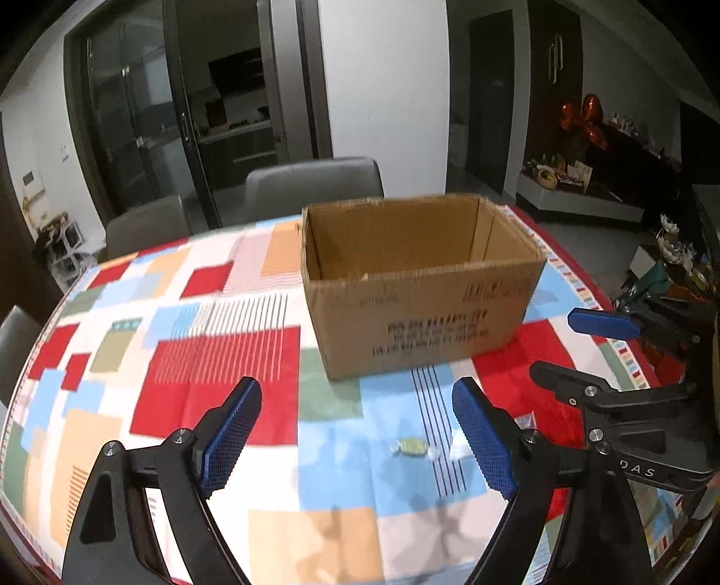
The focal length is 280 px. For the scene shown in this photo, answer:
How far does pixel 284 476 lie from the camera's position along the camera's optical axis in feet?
0.779

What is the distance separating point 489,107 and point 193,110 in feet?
11.856

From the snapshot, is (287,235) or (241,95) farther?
(241,95)

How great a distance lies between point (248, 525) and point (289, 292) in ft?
1.124

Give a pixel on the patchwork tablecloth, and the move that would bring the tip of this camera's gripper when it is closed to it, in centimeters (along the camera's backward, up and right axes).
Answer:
[216, 360], offset (-21.7, -4.2, -19.6)

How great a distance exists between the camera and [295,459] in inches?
9.88

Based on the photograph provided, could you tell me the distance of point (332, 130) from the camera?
1.122 m

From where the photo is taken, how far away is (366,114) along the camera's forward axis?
3.535 ft

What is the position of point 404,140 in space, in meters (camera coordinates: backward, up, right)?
(-1.180, 0.820, 0.238)

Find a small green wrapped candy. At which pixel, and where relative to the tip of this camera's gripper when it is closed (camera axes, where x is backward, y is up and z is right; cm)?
(412,447), offset (-11.6, -10.5, 5.6)

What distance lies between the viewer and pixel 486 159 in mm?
2589

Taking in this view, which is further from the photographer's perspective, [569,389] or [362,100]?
[362,100]

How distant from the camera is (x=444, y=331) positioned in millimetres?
271

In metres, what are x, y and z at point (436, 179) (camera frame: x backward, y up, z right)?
(-1.341, 0.684, 0.432)

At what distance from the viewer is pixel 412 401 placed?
29.3 centimetres

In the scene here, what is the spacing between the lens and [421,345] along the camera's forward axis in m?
0.283

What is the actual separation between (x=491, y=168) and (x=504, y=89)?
0.951 meters

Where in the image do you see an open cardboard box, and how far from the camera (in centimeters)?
(419,288), 22.3 centimeters

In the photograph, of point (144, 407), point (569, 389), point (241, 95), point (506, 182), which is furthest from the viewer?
point (241, 95)

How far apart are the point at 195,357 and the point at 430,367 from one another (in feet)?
1.072
